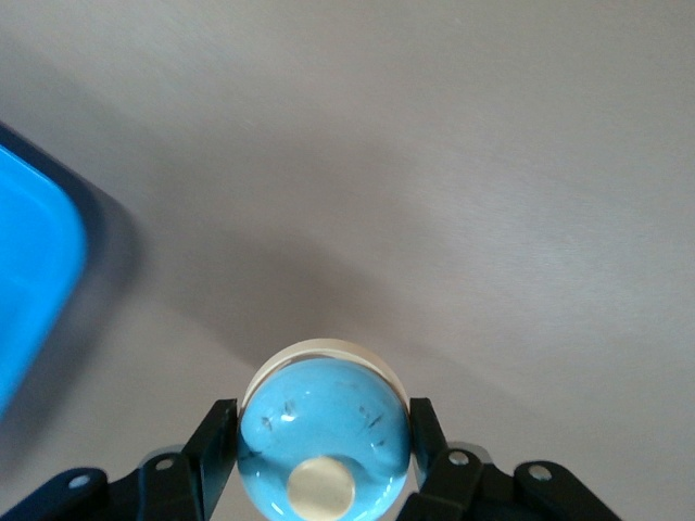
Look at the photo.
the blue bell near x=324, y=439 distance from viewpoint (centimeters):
12.2
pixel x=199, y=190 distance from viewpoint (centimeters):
23.0
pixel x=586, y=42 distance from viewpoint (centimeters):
20.4
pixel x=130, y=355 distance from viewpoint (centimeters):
24.9
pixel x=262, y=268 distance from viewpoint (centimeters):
23.4
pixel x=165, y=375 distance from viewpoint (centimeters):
24.9
